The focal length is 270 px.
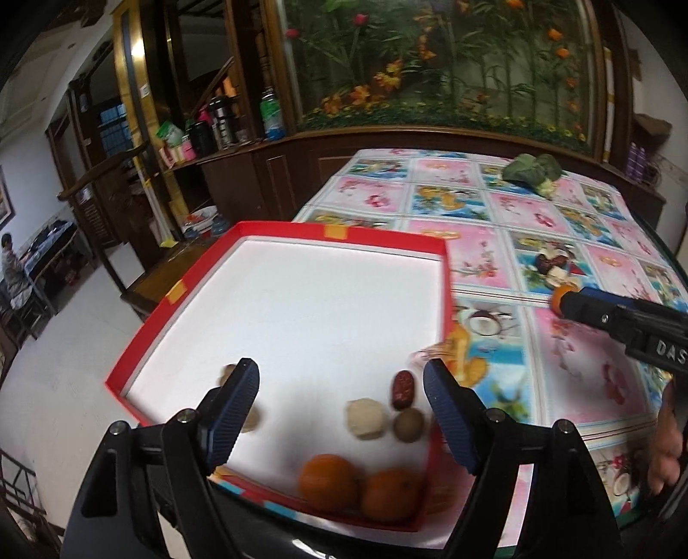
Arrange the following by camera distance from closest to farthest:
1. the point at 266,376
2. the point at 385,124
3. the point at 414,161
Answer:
1. the point at 266,376
2. the point at 414,161
3. the point at 385,124

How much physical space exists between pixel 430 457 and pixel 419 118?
56.54 inches

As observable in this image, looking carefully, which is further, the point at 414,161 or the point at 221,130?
the point at 221,130

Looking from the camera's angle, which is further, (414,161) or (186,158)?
(186,158)

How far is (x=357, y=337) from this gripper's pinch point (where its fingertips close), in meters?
0.083

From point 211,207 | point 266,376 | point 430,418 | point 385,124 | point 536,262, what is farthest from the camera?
point 211,207

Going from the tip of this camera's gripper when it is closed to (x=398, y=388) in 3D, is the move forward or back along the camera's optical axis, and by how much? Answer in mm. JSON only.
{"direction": "forward", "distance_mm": 34}

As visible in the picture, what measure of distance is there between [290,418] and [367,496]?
0.256 feet

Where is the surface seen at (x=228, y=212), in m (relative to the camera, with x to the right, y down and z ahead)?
(-0.739, -0.514, 1.570)

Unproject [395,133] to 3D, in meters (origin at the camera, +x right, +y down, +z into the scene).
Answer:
(0.270, -0.782, 1.129)

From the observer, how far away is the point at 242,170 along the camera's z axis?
4.360 feet

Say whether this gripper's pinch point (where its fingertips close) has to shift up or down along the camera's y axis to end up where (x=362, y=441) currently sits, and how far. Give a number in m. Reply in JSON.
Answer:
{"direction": "down", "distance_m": 0.061}

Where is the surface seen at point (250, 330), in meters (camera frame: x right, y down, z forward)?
(-0.081, 0.035, 0.224)

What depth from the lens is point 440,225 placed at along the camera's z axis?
0.340m

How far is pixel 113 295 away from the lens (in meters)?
1.688

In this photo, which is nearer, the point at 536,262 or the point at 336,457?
the point at 336,457

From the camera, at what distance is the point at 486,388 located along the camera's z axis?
0.549 feet

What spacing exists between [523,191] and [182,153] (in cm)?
185.8

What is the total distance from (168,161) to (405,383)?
203.5 centimetres

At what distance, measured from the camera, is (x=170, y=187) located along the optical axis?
64.09 inches

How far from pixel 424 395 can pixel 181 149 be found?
6.289ft

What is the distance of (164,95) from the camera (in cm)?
120.9

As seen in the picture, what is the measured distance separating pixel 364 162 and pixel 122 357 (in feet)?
1.952

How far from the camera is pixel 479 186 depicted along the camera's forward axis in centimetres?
43.7

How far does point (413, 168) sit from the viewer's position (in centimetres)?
52.4

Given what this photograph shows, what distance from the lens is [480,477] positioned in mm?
48

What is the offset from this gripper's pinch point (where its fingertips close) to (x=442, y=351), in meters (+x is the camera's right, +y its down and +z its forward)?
(0.068, 0.006, 0.035)
